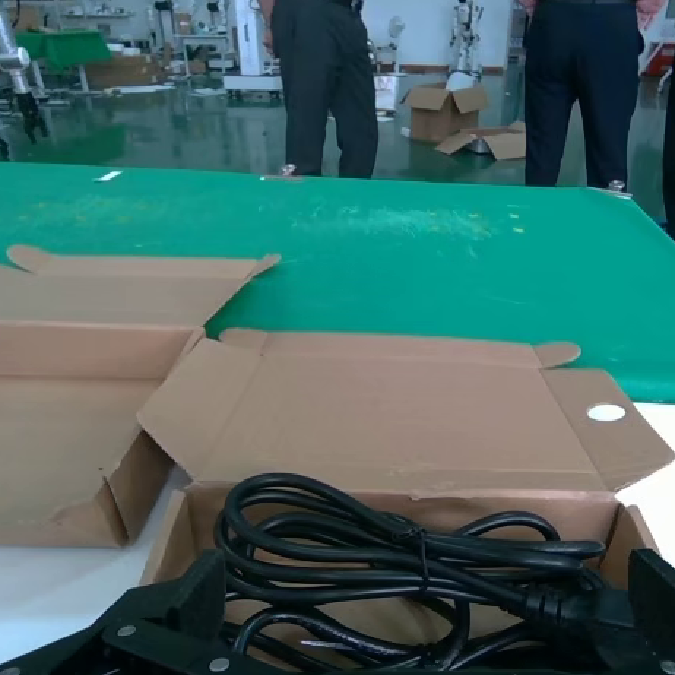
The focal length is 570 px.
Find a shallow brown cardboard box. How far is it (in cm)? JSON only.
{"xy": [443, 431], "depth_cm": 37.2}
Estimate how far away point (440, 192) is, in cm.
90.1
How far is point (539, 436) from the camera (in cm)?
36.8
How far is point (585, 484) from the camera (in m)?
0.32
